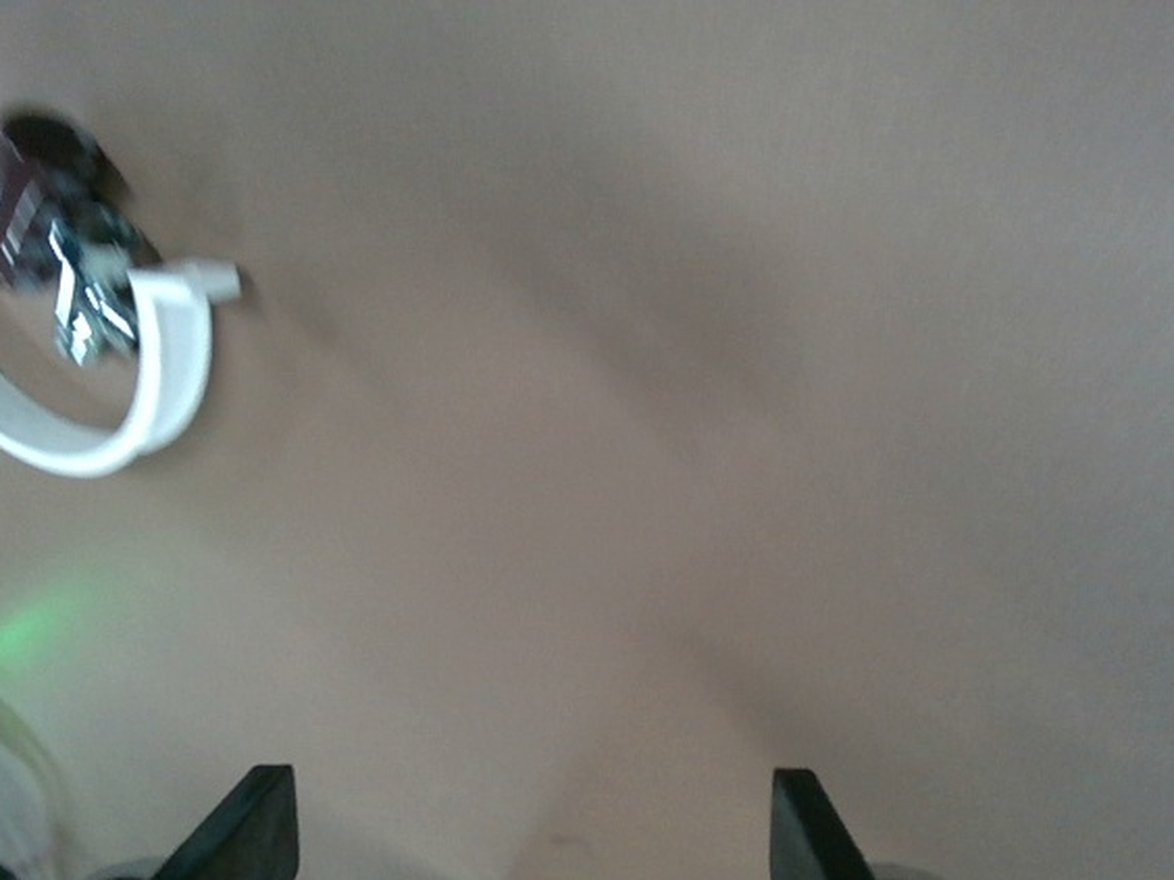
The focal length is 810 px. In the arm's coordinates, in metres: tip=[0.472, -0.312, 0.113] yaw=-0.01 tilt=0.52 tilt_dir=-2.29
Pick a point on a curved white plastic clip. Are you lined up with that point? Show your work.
Curved white plastic clip: at (173, 292)
Spot straight below the gripper: (681, 536)
Error right in the image ~ -0.169 m
Error up in the image ~ 0.074 m
Image right, in the arm's axes = (cos(yaw), sin(yaw)) = (cos(-0.01), sin(-0.01)) = (1.000, -0.010)
Image up, in the arm's axes = (-sin(yaw), cos(yaw)) = (0.010, 1.000)
Move = error right * image right + error up * image up = -0.169 * (1.000, -0.010) + 0.074 * (0.010, 1.000) = (-0.168, 0.076) m
New position = tip + move = (0.472, -0.312) + (-0.168, 0.076) = (0.304, -0.236) m
Distance to move = sqrt((-0.168)**2 + 0.076**2) = 0.184 m
Lined up (within 0.02 m)? 0.184 >= 0.02, so no
